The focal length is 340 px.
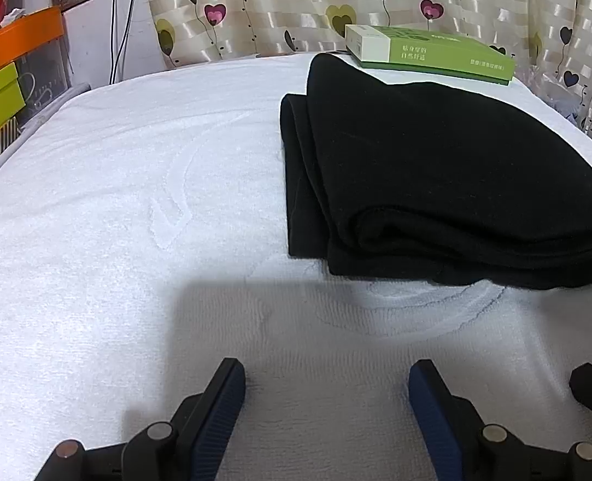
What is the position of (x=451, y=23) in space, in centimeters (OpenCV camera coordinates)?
(30.1, -46.0, 53.2)

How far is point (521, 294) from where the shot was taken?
0.440 feet

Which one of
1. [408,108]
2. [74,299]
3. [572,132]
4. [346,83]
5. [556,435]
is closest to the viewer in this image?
[556,435]

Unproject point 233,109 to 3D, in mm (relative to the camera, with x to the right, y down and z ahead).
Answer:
(-60, -125, 298)

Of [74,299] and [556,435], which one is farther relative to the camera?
[74,299]

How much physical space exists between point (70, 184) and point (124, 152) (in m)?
0.05

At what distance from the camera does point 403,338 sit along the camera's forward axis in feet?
0.41

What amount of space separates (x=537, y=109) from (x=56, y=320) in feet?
1.72

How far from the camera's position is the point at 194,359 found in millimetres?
121

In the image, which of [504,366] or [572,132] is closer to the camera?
[504,366]

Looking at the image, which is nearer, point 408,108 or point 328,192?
point 328,192

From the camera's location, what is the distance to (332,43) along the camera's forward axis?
0.59 m

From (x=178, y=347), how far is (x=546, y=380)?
0.508ft

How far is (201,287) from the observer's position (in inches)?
5.79

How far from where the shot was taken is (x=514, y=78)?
43.2 centimetres

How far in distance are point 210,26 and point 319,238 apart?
60.4 centimetres

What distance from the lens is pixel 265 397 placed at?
11.0 cm

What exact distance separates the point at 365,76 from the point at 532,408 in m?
0.24

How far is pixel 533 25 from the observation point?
0.50 m

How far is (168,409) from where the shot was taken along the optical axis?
0.11m

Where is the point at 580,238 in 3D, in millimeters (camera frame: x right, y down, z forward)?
(127, -5, 111)

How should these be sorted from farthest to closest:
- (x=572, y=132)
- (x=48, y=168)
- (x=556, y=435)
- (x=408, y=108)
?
(x=572, y=132), (x=48, y=168), (x=408, y=108), (x=556, y=435)

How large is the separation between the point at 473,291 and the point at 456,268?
2.0 centimetres
